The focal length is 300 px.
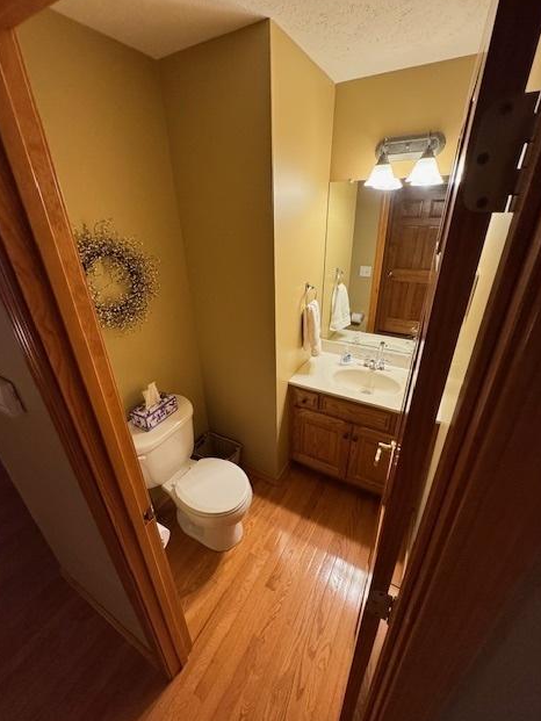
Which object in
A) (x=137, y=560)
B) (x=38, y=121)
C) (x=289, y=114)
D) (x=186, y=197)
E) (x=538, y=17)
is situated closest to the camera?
(x=538, y=17)

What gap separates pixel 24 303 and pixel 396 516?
86cm

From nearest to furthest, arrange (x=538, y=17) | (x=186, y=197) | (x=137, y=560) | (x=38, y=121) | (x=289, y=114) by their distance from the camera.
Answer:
(x=538, y=17) → (x=38, y=121) → (x=137, y=560) → (x=289, y=114) → (x=186, y=197)

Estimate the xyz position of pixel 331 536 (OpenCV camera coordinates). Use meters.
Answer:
(0.36, 1.03, 1.78)

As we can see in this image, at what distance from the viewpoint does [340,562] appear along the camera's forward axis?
165 cm

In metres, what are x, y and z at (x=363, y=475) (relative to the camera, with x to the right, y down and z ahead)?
(0.59, 0.72, 1.89)

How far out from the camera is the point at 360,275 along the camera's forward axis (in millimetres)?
2078

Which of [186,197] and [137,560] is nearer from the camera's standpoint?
[137,560]

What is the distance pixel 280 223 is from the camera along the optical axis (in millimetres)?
1493

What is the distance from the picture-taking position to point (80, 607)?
1481 mm

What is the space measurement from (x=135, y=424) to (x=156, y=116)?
155 cm

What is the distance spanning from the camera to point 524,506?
0.30 meters

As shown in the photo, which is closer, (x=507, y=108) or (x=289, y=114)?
(x=507, y=108)

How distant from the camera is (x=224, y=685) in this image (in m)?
1.24

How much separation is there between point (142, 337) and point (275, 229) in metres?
0.91

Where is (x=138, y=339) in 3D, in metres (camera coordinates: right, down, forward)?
(-0.71, -0.12, 1.65)

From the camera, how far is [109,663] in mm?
1295

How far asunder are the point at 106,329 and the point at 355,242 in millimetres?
1612

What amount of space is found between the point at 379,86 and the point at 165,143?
1.16m

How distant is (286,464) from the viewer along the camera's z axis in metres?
2.19

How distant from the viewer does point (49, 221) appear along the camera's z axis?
2.05 feet

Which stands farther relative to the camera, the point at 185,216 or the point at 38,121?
the point at 185,216

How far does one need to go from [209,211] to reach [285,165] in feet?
1.48
